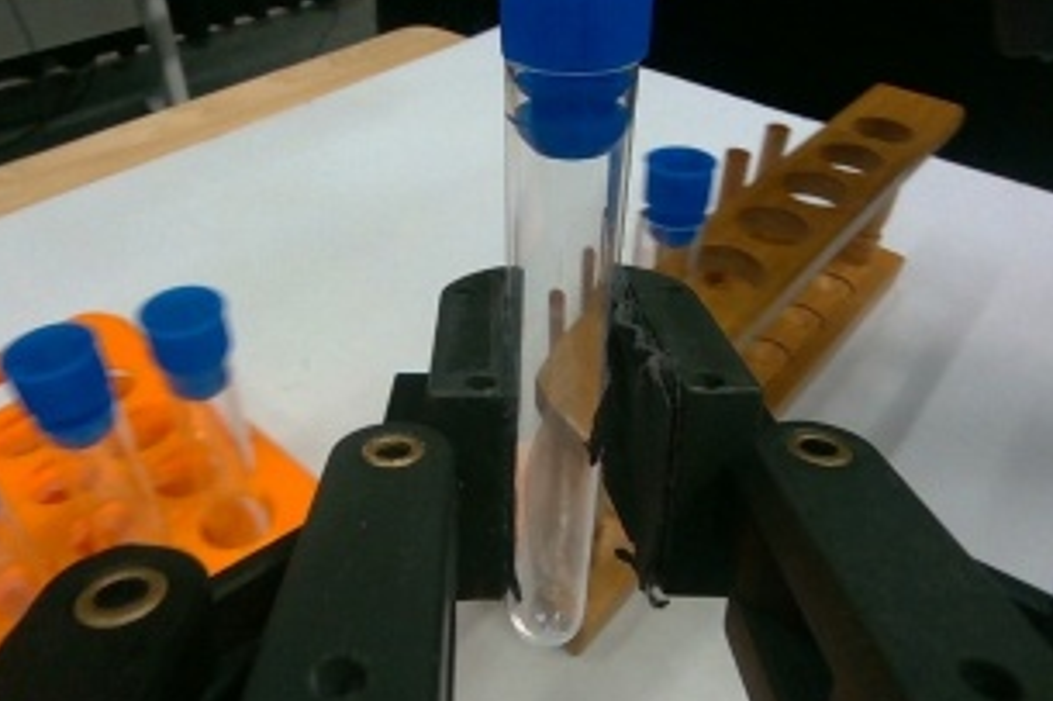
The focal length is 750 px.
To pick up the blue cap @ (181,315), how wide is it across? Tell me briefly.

Probably around 1.3 cm.

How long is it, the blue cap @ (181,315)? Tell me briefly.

That's around 2.3 cm.

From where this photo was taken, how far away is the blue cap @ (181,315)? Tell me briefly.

14.4 cm.

